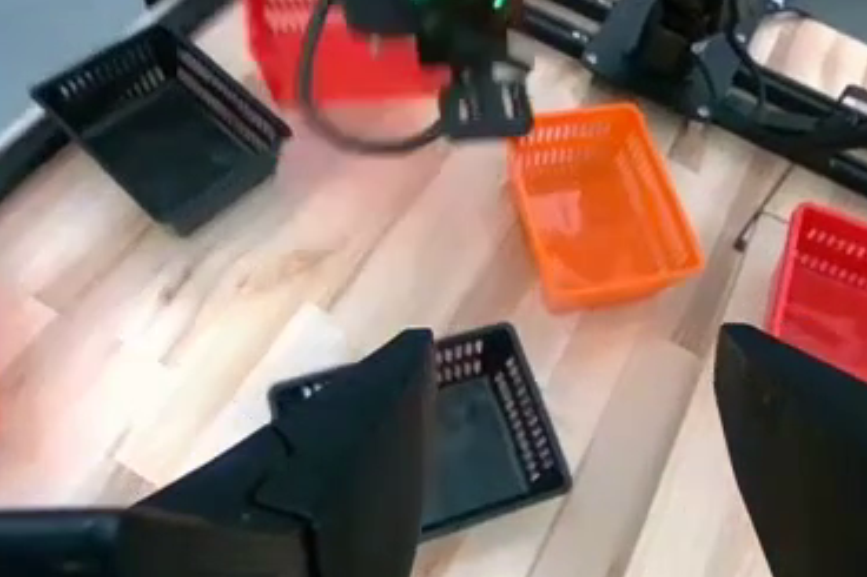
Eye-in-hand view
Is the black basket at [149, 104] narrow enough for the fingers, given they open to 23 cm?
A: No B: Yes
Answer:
B
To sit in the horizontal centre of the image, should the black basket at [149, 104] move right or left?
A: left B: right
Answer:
B
